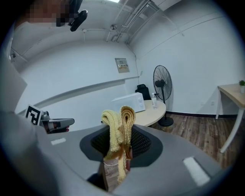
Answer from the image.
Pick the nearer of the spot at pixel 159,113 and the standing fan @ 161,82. the spot at pixel 159,113
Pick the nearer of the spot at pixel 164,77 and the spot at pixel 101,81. the spot at pixel 164,77
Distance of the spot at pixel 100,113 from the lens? 1.60 m
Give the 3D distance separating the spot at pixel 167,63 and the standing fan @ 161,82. 0.68 m
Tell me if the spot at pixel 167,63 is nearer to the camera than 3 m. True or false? true
